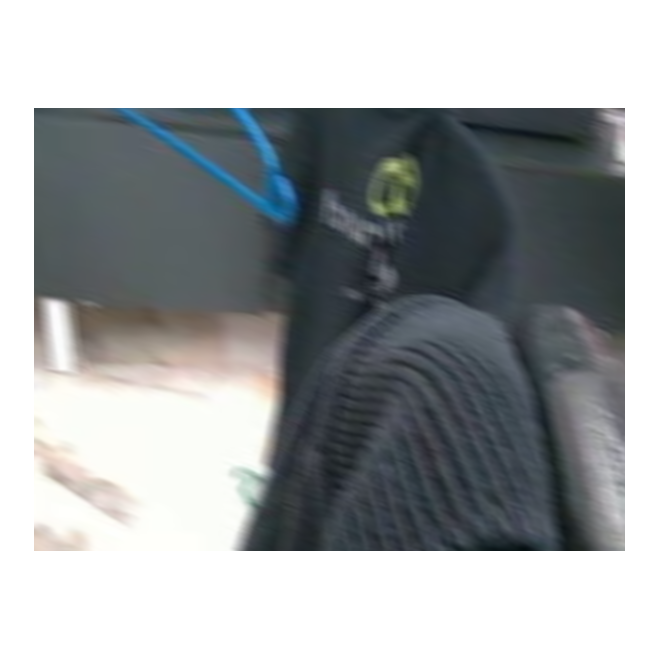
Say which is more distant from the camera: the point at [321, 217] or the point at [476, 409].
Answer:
the point at [321, 217]
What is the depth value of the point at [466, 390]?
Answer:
about 6.4 centimeters
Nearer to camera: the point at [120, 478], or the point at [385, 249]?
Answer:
the point at [385, 249]
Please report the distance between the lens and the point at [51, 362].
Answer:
about 139.3 centimeters
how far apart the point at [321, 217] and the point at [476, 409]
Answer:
about 72.6 centimeters
